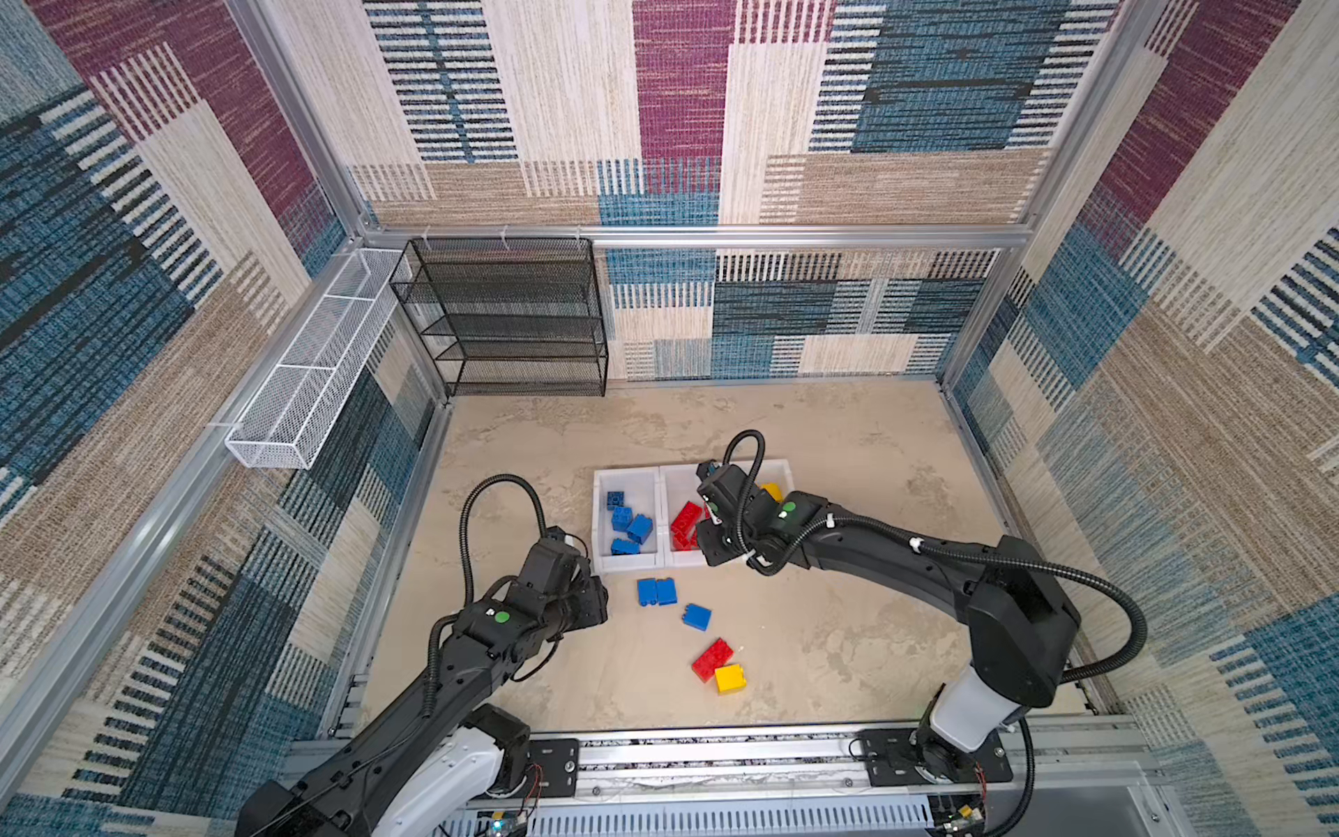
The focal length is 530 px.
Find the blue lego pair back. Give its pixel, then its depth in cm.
(657, 593), 89.7 cm
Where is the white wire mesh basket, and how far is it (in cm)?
(298, 404), 73.8 cm
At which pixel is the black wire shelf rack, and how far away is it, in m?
(498, 316), 1.114 m
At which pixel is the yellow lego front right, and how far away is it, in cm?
(731, 677), 80.6 cm
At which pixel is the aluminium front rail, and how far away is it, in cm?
(1098, 766), 75.5 cm
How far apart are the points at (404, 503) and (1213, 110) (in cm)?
139.8
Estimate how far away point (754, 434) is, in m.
0.72
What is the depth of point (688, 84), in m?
0.78
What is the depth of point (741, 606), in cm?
89.4
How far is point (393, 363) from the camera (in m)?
1.07
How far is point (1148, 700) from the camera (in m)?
0.76
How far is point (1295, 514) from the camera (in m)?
0.56
